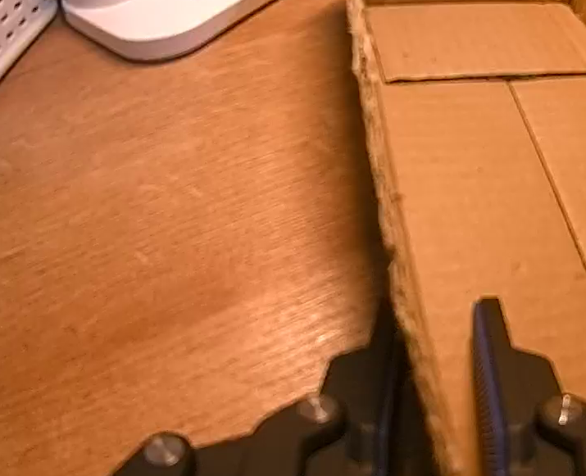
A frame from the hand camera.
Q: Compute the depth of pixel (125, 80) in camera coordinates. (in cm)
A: about 19.1cm
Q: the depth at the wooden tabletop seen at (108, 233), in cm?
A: about 15.3cm
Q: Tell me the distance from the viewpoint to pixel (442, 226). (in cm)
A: about 14.5cm
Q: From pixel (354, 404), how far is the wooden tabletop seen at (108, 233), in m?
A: about 0.101m
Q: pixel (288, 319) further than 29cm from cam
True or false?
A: false
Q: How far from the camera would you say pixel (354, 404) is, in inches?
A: about 3.3in
